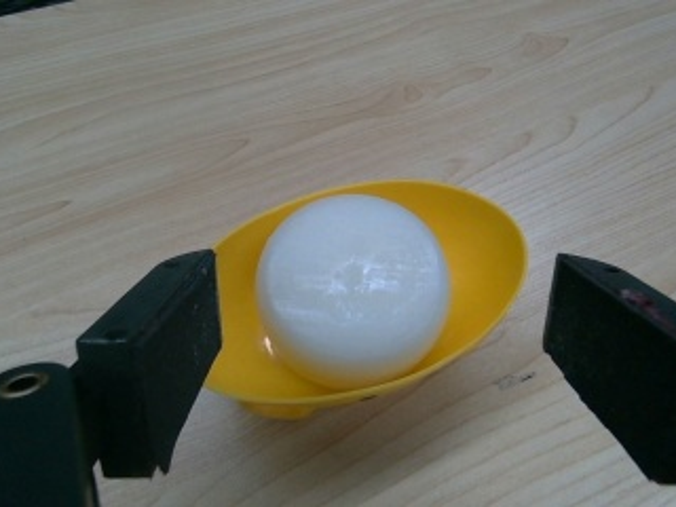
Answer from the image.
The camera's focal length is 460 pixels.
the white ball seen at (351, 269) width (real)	0.062 m
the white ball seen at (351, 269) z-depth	0.147 m
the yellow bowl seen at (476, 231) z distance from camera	0.178 m
